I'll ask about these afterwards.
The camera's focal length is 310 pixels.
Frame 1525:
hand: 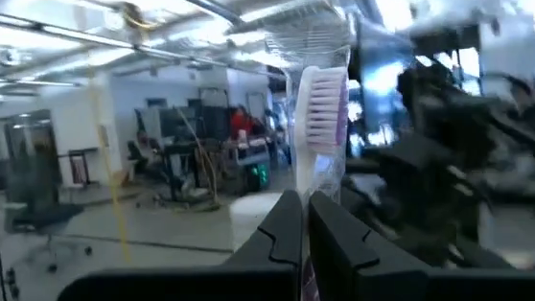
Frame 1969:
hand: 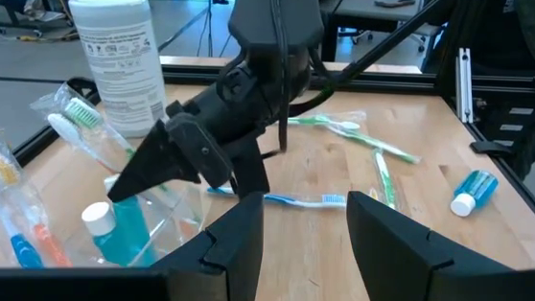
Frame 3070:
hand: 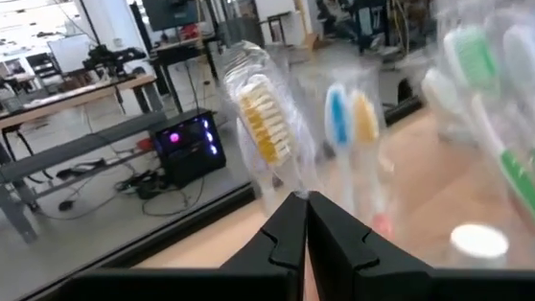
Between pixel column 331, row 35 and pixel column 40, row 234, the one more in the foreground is pixel column 40, row 234.
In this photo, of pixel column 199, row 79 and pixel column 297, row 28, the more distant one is pixel column 297, row 28.
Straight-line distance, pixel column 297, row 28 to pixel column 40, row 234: 16 feet.
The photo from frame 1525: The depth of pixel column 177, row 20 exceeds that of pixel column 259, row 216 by 14 feet.
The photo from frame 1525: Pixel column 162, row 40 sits 16 feet from the camera.
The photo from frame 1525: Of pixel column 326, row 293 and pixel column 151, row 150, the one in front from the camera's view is pixel column 326, row 293.
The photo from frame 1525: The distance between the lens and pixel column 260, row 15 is 15 feet.
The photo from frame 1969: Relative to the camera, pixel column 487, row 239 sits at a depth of 1 foot.
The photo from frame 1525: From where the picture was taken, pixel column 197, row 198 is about 15 feet away.
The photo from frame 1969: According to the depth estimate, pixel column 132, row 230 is 1 foot from the camera.
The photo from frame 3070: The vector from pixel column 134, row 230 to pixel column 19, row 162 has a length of 3 feet.
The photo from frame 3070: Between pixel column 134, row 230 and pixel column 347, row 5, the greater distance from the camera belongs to pixel column 347, row 5.
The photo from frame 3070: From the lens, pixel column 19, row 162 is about 7 feet away.
